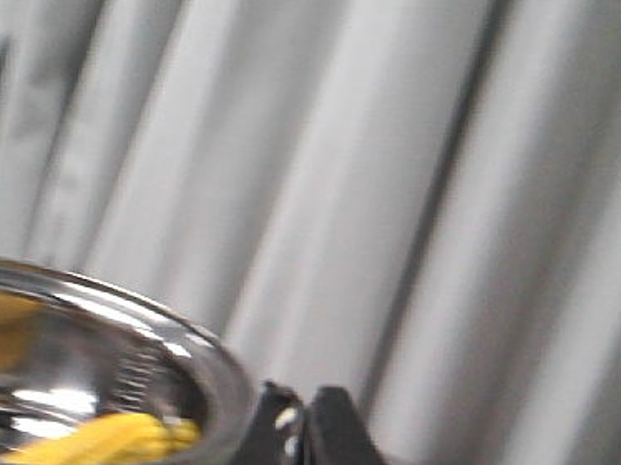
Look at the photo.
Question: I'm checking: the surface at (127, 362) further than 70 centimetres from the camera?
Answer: nope

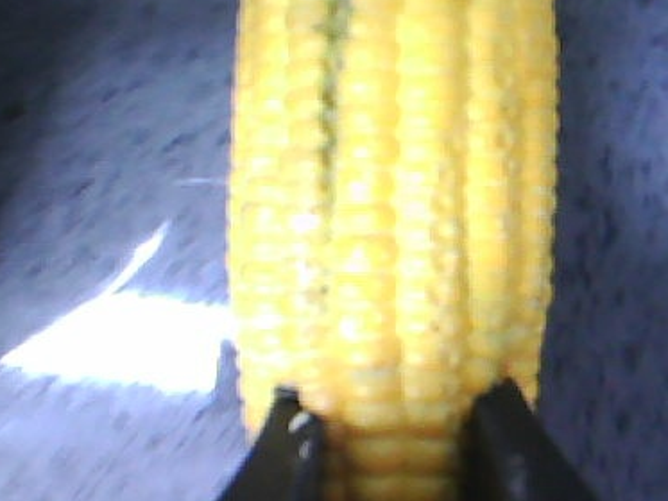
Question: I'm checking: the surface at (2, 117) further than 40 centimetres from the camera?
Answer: nope

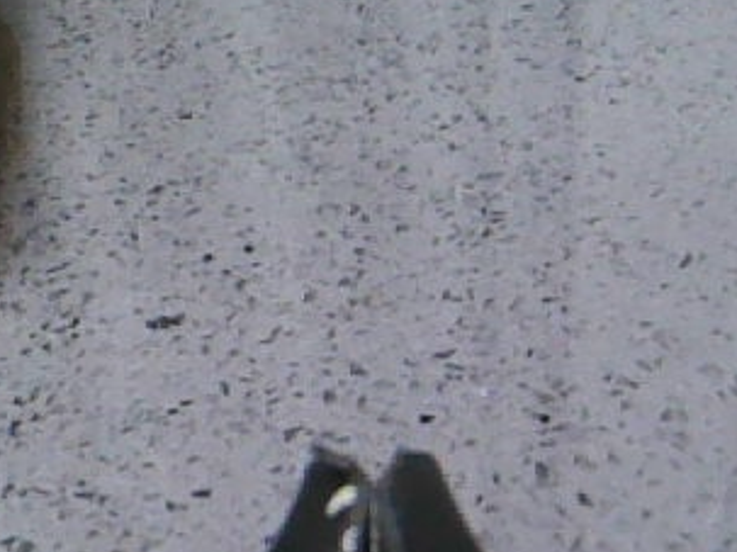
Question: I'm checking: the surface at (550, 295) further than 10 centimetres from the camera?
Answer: yep

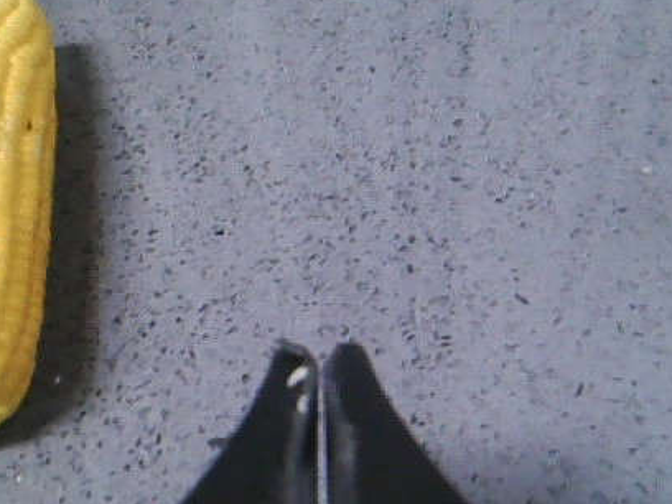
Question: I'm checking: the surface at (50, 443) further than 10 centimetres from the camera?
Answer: yep

